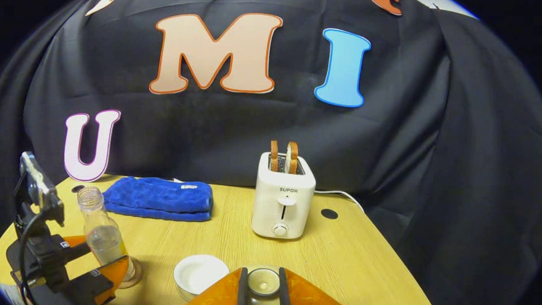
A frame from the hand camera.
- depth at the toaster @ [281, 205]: 16.1 in
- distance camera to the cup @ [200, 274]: 9.8 in
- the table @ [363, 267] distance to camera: 13.7 in
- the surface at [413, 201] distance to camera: 26.3 in
